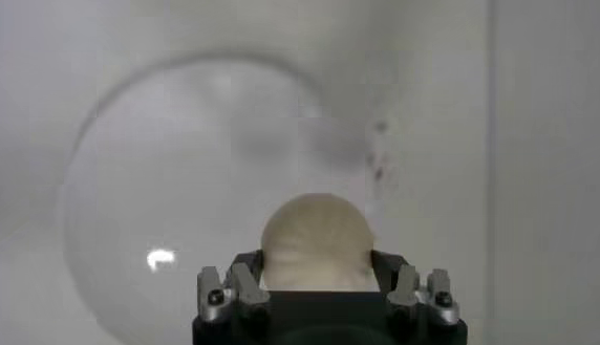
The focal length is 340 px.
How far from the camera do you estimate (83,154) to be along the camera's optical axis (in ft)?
1.069

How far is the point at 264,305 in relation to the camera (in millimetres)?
145

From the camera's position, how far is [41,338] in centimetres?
33.1

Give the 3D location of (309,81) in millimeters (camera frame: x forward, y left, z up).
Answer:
(390, -11, 103)

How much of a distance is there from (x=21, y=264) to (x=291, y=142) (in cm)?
29.1

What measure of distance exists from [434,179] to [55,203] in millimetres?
417

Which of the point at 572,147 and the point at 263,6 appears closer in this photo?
the point at 263,6

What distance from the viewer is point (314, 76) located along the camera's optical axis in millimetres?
391

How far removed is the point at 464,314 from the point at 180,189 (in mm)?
375

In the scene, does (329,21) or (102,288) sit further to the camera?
(329,21)

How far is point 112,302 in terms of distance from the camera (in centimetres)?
34.2

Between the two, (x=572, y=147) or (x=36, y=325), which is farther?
(x=572, y=147)

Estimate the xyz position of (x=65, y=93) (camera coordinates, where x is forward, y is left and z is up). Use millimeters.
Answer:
(338, 232, 78)

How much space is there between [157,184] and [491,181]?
400 millimetres

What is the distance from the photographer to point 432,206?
42.1 cm

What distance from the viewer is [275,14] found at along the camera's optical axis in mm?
382

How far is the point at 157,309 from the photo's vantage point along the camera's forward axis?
352mm

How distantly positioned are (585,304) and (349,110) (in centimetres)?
42.4

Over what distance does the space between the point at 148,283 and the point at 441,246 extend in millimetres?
340

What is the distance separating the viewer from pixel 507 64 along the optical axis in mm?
441

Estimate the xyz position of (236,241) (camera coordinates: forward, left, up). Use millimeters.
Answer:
(371, 69, -75)
